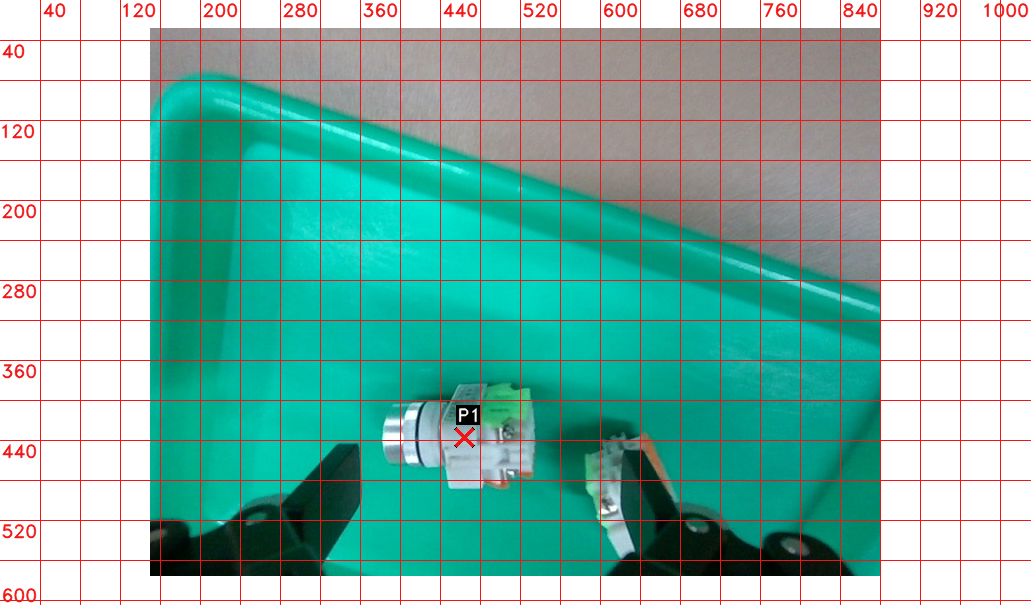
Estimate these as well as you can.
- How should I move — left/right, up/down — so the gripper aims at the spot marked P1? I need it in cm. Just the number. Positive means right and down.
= [-1.1, -1.1]
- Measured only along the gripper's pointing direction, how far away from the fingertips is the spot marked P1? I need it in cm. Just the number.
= 0.7
